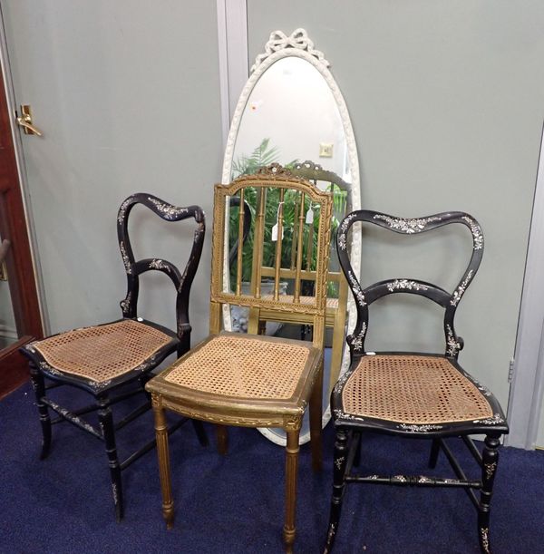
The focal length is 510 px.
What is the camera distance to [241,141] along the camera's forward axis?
1829mm

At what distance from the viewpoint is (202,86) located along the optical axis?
6.13ft

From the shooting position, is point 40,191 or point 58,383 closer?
point 58,383

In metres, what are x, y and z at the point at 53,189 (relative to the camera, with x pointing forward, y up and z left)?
(2.23, 0.38, 0.96)

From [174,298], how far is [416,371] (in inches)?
43.2

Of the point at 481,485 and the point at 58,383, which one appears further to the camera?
the point at 58,383

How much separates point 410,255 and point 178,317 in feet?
2.82

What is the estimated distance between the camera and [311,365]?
1.54 m

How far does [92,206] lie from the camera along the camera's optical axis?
7.20 ft

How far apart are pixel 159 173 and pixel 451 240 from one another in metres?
1.15

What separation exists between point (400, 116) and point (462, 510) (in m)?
1.30

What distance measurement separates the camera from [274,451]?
1.92 m

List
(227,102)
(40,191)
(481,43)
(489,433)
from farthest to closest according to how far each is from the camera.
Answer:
(40,191) > (227,102) > (481,43) > (489,433)

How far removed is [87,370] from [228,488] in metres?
0.63

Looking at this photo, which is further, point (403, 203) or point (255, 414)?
point (403, 203)

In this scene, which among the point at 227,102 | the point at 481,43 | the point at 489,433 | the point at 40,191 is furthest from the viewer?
the point at 40,191

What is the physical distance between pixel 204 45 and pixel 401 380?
1.33 meters

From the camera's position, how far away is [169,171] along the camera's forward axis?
79.4 inches

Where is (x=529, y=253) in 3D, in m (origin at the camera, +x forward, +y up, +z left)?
(1.68, 0.08, -0.85)

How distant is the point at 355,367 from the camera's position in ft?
5.18

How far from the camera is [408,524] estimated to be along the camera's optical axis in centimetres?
158

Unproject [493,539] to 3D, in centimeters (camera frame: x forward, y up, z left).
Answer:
(153, -79, -67)

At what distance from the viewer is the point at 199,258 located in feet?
5.77
